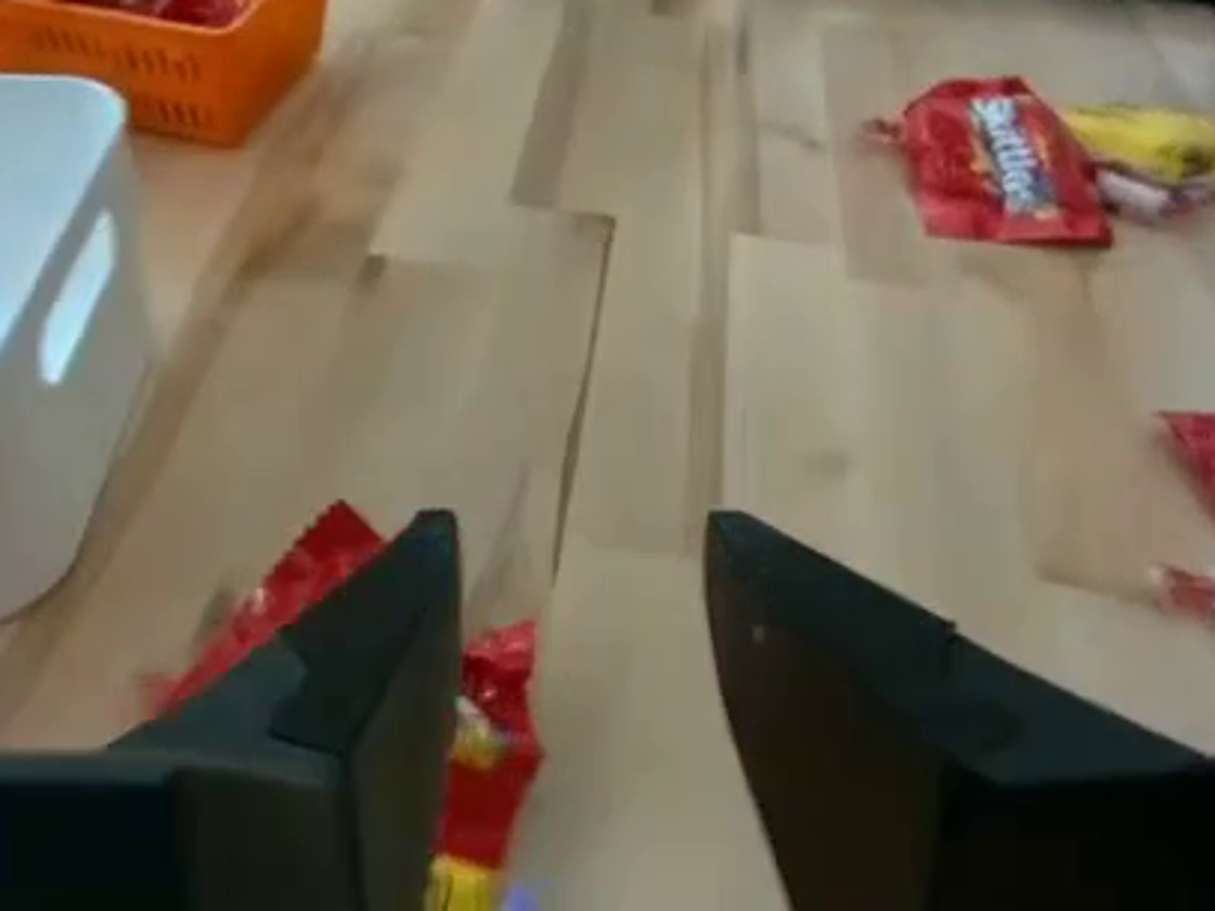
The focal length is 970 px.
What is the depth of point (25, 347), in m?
0.21
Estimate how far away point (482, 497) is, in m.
0.28
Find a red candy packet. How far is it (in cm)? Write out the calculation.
Location: (998, 159)
Endpoints: (922, 217), (1070, 138)
Apparent span = sqrt((1070 - 922)^2 + (217 - 138)^2) = 168 px
Actual span ≈ 7.1 cm
Distance from the camera = focal length * actual span / apparent span = 970 * 7.1 / 168 = 41.0 cm
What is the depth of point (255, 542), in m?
0.27
